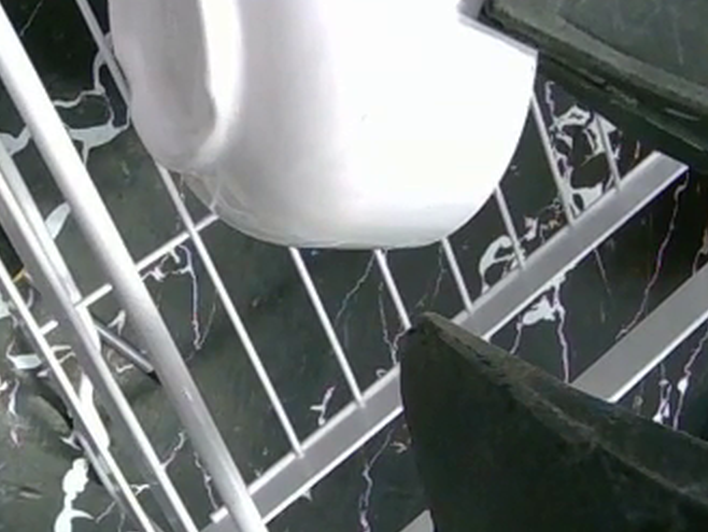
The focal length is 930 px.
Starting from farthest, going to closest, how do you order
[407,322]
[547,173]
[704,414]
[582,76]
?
[704,414], [547,173], [407,322], [582,76]

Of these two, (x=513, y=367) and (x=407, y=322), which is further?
(x=407, y=322)

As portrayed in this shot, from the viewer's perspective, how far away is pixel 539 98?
401 millimetres

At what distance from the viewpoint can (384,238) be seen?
0.19 m

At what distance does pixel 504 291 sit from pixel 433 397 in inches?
8.10

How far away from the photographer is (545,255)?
344mm

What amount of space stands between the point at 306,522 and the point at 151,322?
239mm

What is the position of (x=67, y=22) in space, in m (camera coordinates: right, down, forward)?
(-0.087, -0.074, 0.271)

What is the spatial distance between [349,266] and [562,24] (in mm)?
200

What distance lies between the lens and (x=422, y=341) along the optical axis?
143mm

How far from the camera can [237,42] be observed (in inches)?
6.47

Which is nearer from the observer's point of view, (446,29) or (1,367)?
(446,29)

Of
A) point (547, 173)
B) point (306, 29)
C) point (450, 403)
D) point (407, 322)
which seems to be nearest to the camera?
point (450, 403)

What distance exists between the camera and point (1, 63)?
125 millimetres

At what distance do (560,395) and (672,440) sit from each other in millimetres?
14

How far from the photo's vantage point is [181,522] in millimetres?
203

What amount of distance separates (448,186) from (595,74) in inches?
1.24

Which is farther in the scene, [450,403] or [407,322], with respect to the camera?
[407,322]

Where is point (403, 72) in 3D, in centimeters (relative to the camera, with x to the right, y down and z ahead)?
(0.8, -3.3, 16.3)

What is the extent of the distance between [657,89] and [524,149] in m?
0.23

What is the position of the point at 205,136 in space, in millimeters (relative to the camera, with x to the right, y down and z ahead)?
(-28, -24, 172)

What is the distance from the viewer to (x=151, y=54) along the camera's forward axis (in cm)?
18.1

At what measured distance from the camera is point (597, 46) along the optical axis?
16.9 centimetres
